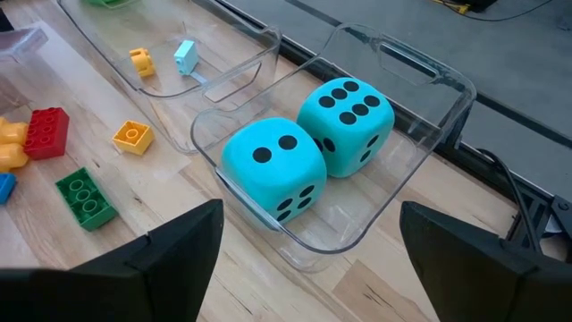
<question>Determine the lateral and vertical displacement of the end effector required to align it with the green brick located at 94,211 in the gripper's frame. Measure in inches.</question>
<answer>left by 8.1 inches / down by 3.7 inches</answer>
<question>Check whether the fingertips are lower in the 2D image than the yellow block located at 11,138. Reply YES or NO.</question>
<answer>YES</answer>
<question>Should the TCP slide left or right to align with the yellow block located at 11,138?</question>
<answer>left</answer>
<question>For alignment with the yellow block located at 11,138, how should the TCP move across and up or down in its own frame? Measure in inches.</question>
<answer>left by 12.9 inches / down by 1.4 inches</answer>
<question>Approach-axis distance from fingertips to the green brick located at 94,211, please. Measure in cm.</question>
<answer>roughly 15.9 centimeters</answer>
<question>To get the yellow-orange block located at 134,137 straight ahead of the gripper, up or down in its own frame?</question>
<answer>down</answer>
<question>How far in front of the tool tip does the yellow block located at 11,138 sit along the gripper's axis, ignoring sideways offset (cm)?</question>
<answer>roughly 22.1 centimeters</answer>
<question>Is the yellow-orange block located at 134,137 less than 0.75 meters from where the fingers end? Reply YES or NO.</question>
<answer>YES</answer>
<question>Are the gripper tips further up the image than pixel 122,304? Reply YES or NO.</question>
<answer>YES</answer>
